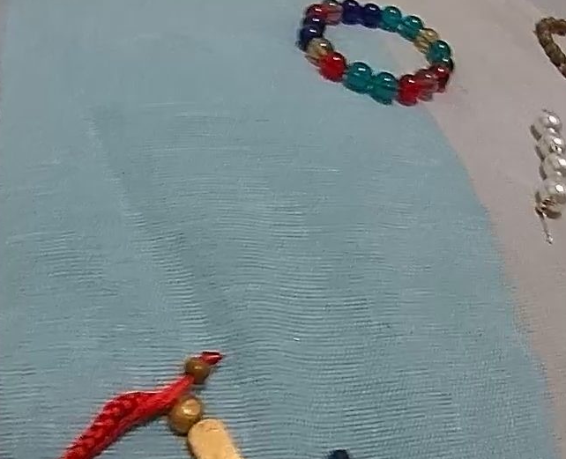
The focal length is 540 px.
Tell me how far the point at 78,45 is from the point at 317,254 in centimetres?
11.6

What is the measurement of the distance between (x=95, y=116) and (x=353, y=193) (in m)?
0.08

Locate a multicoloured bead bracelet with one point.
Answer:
(378, 51)

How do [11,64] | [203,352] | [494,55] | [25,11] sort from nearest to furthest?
[203,352] → [11,64] → [25,11] → [494,55]

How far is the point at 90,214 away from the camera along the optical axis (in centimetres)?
13.5

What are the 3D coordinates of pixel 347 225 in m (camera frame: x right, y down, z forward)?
(0.018, -0.001, 0.150)

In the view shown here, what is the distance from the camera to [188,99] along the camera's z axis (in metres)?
0.17

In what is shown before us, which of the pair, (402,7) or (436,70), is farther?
(402,7)

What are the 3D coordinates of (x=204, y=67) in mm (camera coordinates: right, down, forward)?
(-25, -57, 182)

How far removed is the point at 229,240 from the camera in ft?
0.46

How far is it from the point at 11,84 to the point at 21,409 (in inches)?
4.46

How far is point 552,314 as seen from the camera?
0.15m

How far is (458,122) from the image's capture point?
0.631ft

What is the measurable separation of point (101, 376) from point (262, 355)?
0.04 meters

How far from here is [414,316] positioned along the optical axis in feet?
0.45

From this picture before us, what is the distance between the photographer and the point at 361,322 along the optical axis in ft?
0.43

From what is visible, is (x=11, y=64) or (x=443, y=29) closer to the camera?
(x=11, y=64)

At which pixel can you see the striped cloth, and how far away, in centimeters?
(255, 196), 14.9 centimeters

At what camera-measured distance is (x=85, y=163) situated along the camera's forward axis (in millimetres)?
145
